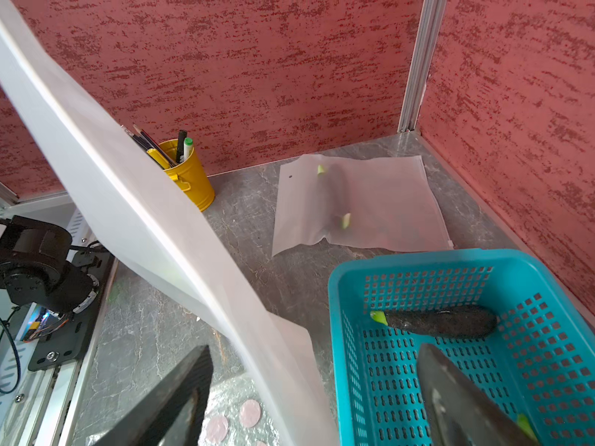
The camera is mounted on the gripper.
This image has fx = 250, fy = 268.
**Question:** Is point x=152, y=335 or is point x=239, y=137 the farther one from the camera?
**Answer:** Point x=239, y=137.

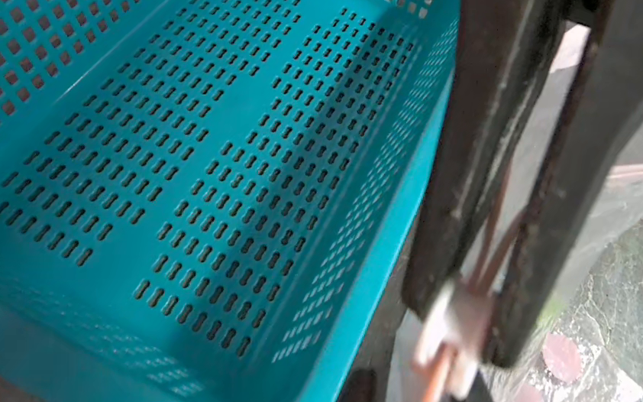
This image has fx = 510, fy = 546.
**Question:** Is point x=361, y=22 or is point x=195, y=154 the farther one from the camera?
**Answer:** Point x=361, y=22.

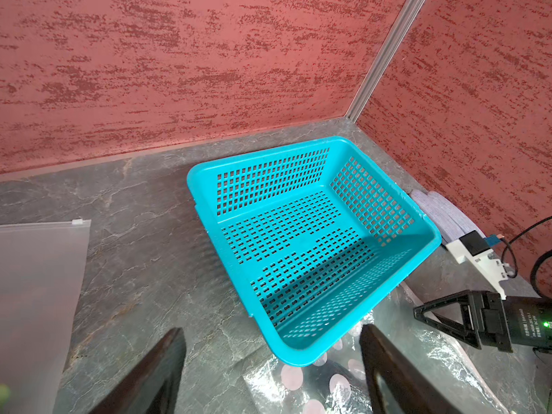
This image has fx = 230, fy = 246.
**Question:** Is point x=245, y=43 or is point x=111, y=370 the farther one from the camera?
**Answer:** Point x=245, y=43.

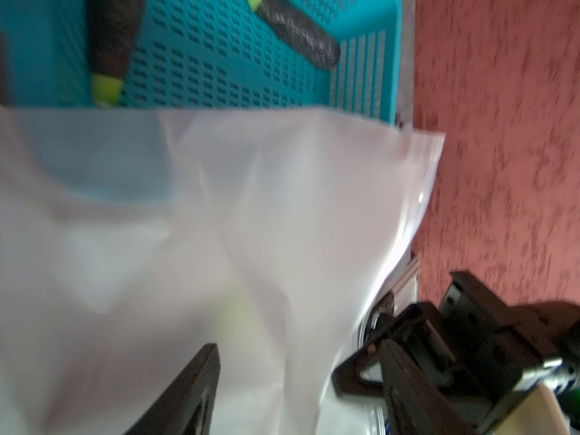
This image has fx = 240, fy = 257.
**Question:** Is point x=108, y=69 or is point x=394, y=404 the farther one from the camera?
**Answer:** Point x=108, y=69.

